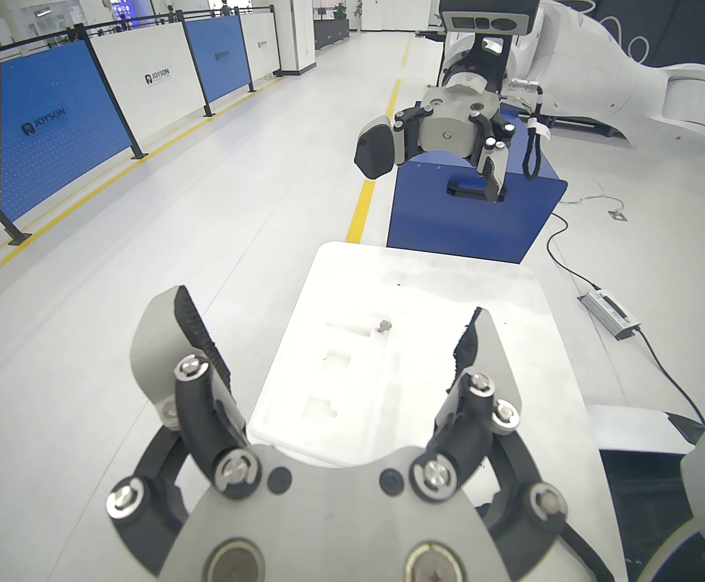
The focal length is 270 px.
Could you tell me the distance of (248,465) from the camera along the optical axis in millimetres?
61

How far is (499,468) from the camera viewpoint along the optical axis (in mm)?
75

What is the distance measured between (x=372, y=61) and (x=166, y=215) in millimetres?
5924

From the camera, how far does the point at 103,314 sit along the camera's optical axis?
1.361m

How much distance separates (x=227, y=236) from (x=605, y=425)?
2021 millimetres

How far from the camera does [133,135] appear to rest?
2681 mm

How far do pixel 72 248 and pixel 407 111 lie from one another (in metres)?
2.470

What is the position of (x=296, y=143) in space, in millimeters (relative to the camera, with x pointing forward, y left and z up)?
(2831, 452, 1671)

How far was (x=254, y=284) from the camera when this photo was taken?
4.912ft

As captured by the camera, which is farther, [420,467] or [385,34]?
[385,34]

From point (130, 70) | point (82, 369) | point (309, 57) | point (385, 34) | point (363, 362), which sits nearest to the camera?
point (363, 362)

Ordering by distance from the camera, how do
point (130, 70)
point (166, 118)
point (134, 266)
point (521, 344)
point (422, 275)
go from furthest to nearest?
1. point (166, 118)
2. point (130, 70)
3. point (134, 266)
4. point (422, 275)
5. point (521, 344)

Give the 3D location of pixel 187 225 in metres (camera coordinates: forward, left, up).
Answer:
(1.885, 1.091, 0.514)

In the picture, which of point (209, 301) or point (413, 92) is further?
point (413, 92)

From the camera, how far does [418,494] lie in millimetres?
55

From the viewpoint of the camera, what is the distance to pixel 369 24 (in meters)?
5.798

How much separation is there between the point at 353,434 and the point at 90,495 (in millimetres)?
1108

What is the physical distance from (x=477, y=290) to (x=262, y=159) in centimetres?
258.9

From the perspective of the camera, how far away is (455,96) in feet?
0.806

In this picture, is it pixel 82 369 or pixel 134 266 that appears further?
pixel 134 266

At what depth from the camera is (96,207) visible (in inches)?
82.97

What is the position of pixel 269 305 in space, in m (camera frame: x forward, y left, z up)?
(1.402, 0.364, -0.047)

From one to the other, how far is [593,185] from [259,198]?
9.702 feet
